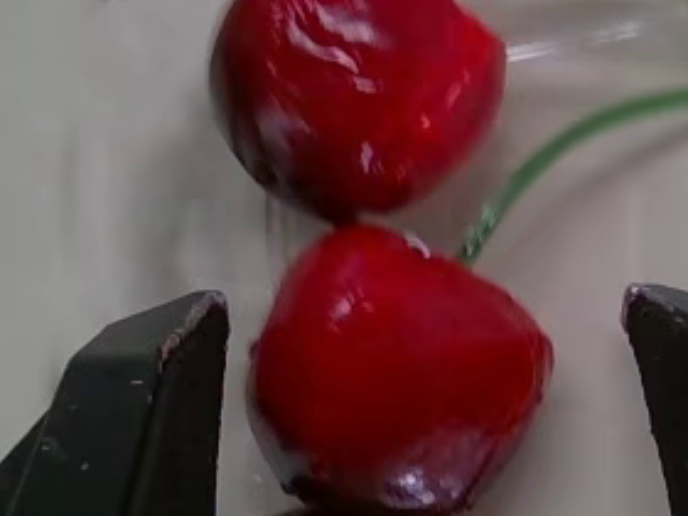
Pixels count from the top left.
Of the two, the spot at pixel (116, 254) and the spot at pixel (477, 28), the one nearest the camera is the spot at pixel (477, 28).
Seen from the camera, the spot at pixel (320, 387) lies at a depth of 4 inches.
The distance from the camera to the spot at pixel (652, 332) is 4 inches.
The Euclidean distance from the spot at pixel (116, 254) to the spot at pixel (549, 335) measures 2 inches.
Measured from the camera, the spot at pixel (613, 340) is 4 inches away.
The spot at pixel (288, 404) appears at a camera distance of 4 inches.
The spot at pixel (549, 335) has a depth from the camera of 4 inches.
